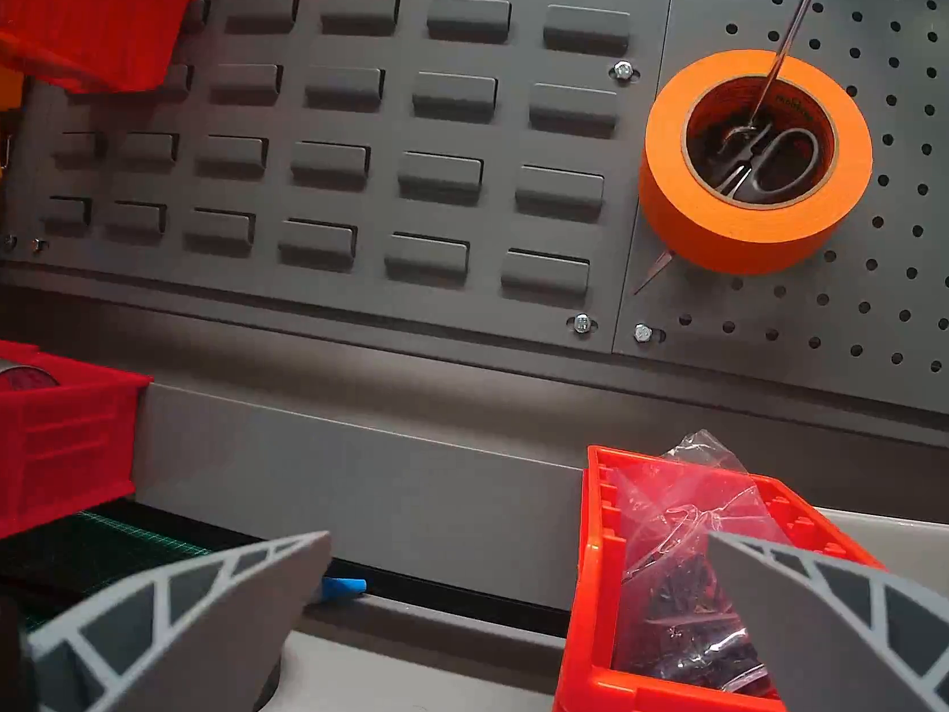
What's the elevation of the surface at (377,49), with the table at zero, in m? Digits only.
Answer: 0.389
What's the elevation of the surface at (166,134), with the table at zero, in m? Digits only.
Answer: 0.323
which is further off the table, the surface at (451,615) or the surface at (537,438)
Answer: surface at (537,438)
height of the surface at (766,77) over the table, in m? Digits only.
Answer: 0.377
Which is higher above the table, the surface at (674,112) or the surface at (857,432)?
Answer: surface at (674,112)
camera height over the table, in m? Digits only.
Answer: 0.224
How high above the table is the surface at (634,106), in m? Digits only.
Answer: 0.368
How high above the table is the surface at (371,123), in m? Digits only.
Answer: 0.340
